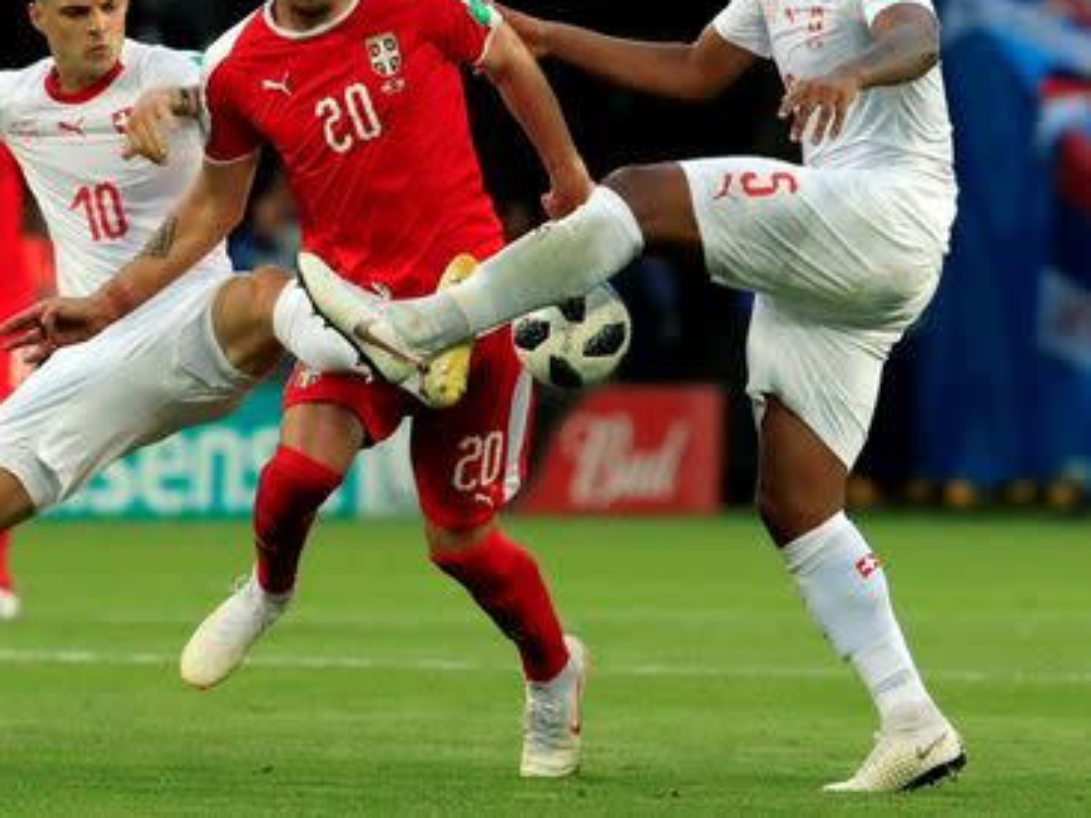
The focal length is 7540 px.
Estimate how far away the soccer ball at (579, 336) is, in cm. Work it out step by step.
Edges: (521, 364), (631, 320)
Physical size ≈ 29.4 cm
Size in pixels = sqrt((631 - 521)^2 + (364 - 320)^2) = 118 px
Distance = focal length * physical size / size in pixels = 7540 * 29.4 / 118 = 1878.6 cm
